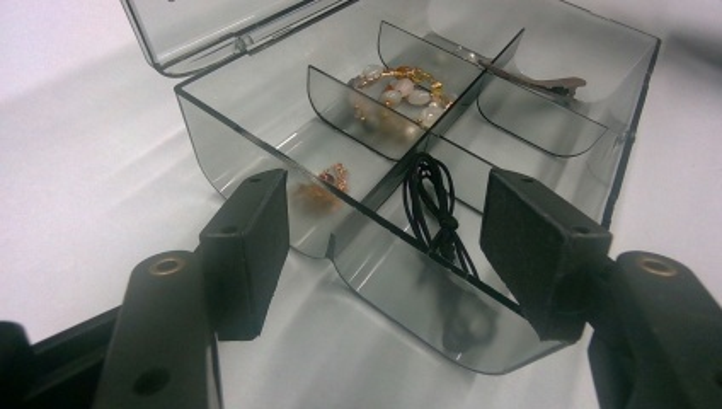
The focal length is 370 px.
Measured in 3D, the distance from the point at column 138, row 123 to the point at column 612, row 106 is 8.7 inches.
For the point at column 406, row 271 versus the point at column 111, row 113, closer to the camera is the point at column 406, row 271.
Looking at the point at column 612, row 106 and the point at column 275, row 227, what sits nearer the lens is the point at column 275, row 227.
The camera is separated from the point at column 138, row 123 by 6.3 inches.
